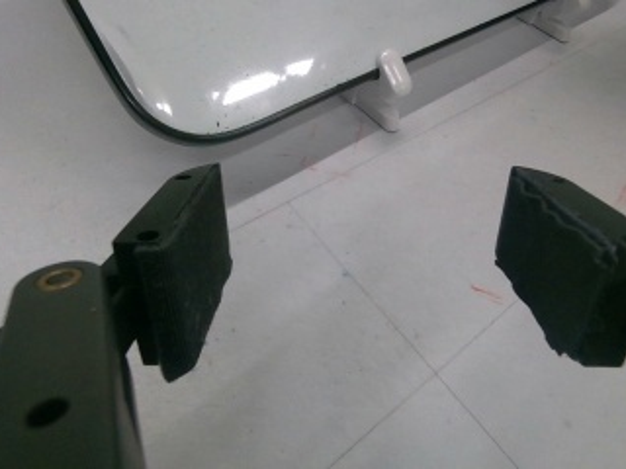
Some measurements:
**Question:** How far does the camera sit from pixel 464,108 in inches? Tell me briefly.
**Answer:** Approximately 9.3 in.

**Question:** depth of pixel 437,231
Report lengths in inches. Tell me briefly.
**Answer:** Approximately 7.3 in.

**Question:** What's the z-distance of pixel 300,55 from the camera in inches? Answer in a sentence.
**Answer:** The camera is 7.0 in from pixel 300,55.

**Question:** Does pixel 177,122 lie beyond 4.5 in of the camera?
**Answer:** Yes.

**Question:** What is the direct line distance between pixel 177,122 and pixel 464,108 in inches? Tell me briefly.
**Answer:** roughly 6.3 in

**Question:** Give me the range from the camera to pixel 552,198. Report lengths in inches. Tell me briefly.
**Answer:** Roughly 3.4 in.

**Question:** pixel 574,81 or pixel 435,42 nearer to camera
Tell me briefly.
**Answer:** Closer: pixel 435,42

